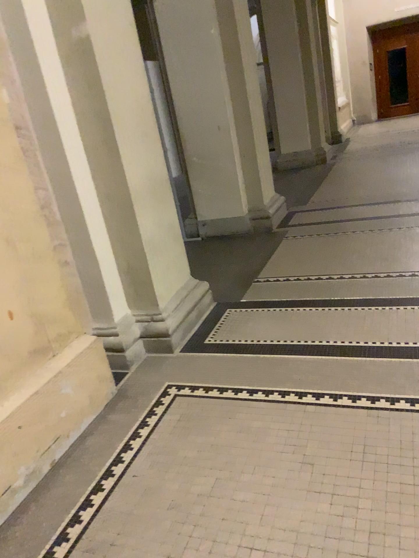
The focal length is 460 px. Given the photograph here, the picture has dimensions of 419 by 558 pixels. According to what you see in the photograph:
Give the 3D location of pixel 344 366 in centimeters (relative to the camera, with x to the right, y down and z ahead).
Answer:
(69, 47, 236)

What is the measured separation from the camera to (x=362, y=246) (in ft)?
13.3

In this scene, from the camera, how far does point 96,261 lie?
2695 millimetres

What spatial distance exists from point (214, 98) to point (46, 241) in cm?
317

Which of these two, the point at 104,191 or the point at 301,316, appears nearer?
the point at 104,191

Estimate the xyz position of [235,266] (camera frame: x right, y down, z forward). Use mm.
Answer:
(248, -64, 4223)

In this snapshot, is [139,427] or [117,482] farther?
[139,427]

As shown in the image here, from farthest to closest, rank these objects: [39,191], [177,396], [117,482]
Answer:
[177,396]
[39,191]
[117,482]

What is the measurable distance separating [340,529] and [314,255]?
279cm

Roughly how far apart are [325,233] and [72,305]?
299 centimetres

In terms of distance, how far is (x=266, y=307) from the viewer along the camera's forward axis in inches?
127

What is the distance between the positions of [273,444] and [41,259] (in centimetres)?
130

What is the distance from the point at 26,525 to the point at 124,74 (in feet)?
7.29

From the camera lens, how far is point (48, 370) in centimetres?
209

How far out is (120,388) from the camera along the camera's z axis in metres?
2.57

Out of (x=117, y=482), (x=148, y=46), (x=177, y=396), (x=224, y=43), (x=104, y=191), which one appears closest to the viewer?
(x=117, y=482)

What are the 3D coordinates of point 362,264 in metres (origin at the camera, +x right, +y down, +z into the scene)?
(1.21, -0.07, 3.64)

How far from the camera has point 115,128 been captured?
2541mm

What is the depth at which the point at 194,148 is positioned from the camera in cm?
498

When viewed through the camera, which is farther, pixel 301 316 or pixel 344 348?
pixel 301 316

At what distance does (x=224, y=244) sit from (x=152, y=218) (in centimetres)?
215

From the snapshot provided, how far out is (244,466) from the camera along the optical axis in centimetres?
184

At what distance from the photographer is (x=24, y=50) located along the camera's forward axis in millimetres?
2379
